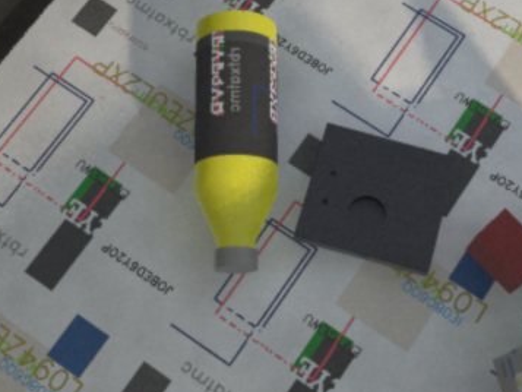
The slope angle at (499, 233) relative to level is 0 degrees.
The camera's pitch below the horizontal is 74 degrees.
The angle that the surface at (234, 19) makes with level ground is 2 degrees.
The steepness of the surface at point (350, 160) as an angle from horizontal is 0 degrees.
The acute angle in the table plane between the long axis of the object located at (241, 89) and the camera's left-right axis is 90 degrees.
